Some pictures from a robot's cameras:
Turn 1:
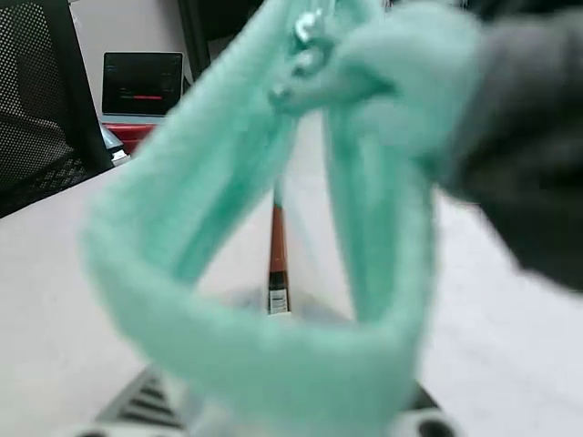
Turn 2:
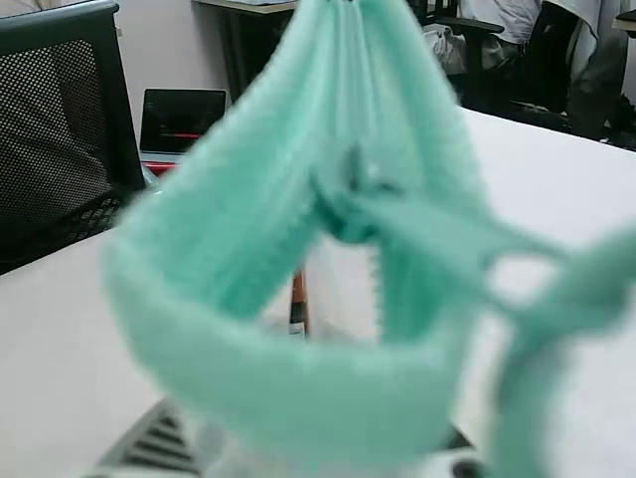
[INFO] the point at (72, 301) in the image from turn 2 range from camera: 34.3cm
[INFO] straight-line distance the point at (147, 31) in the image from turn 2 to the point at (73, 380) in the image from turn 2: 198.4cm
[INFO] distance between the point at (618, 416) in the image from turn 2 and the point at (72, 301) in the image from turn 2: 37.2cm
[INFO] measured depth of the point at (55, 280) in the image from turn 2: 36.6cm
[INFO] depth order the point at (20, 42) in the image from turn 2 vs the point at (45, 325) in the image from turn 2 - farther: The point at (20, 42) in the image from turn 2
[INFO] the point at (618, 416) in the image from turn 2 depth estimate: 25.3cm
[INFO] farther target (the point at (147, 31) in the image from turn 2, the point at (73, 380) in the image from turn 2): The point at (147, 31) in the image from turn 2
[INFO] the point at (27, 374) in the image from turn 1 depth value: 26.1cm
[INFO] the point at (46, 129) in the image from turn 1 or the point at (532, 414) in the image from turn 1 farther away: The point at (46, 129) in the image from turn 1
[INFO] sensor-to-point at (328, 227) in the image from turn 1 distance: 34.1cm
